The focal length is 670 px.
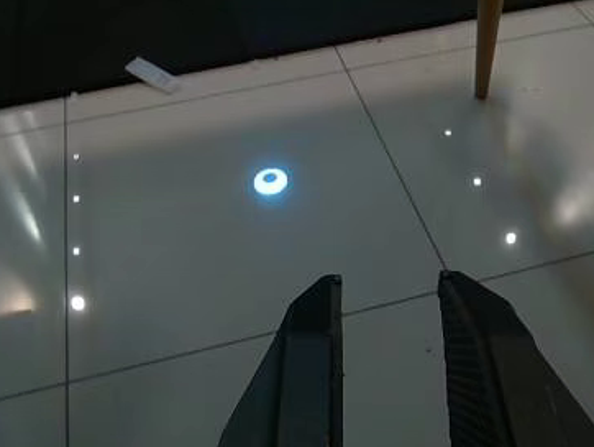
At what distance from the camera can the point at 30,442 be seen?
0.87 metres

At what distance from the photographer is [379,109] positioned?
1.27m

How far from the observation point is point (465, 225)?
1.07 meters

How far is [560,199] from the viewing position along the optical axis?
1.10 meters

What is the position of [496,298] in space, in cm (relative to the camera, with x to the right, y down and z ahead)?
(2.9, 1.1, 9.6)

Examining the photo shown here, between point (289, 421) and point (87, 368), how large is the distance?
0.92 metres

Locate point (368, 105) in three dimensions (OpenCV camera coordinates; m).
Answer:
(0.138, -0.223, 1.280)

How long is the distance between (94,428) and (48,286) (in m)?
0.25

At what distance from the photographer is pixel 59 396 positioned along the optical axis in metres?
0.91

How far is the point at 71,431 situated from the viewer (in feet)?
2.88

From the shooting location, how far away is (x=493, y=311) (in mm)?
92

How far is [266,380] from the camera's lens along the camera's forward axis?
8.4cm

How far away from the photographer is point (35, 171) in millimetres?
1200

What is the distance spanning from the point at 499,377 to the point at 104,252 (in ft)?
3.42

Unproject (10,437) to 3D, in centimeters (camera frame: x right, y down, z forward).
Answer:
(-36.7, 27.5, 87.8)

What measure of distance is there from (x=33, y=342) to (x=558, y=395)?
3.237 feet
